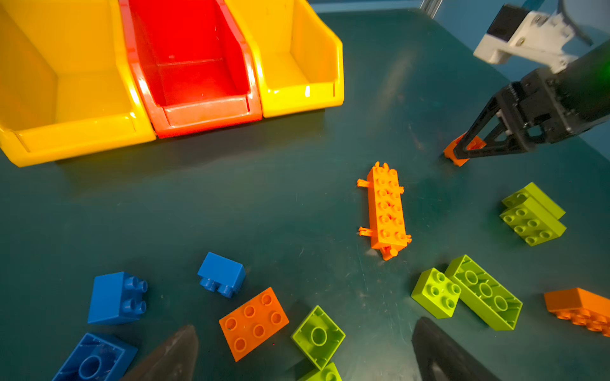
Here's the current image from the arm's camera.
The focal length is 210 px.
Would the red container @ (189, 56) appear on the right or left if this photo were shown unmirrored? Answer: Left.
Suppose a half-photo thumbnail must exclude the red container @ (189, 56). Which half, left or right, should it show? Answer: Right.
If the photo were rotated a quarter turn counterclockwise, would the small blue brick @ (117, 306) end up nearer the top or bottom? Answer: Bottom.
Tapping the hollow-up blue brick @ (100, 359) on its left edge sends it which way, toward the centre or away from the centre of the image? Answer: Toward the centre.
